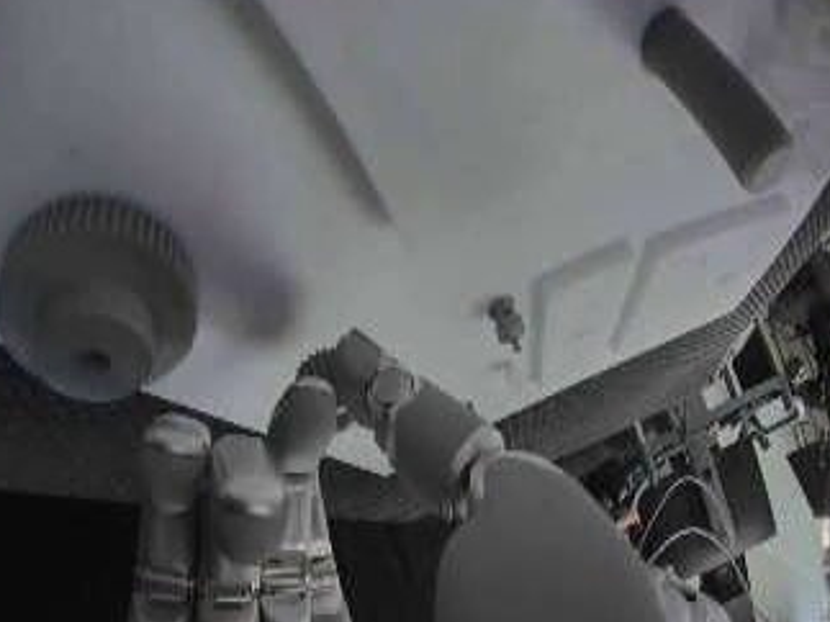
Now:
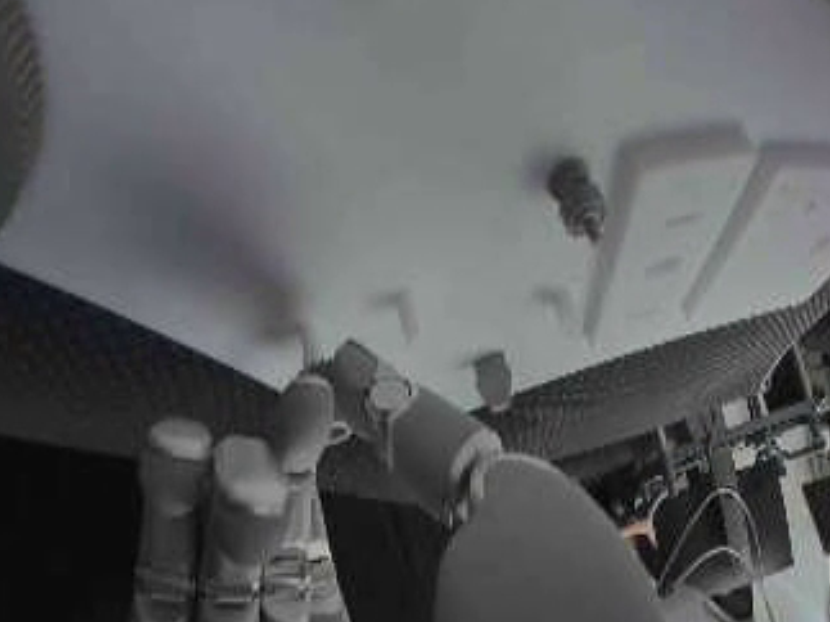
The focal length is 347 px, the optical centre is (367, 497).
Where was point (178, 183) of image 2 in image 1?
[265, 343]
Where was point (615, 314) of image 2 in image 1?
[552, 366]
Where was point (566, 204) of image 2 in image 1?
[499, 325]
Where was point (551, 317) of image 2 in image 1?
[503, 377]
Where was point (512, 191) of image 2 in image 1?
[465, 320]
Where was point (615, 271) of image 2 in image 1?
[545, 344]
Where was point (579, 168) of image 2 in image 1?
[506, 302]
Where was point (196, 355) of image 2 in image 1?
[253, 431]
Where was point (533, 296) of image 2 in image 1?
[489, 367]
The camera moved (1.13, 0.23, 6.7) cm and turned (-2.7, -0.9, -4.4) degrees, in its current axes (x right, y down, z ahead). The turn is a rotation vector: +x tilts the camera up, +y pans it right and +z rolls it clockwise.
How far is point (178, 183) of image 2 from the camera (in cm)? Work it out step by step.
In image 1: (265, 343)
Lens distortion: too large to triangulate
Depth by eye ≈ 6.5 cm
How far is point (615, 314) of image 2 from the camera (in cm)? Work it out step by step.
In image 1: (552, 366)
Lens distortion: too large to triangulate
Depth by eye ≈ 14.4 cm
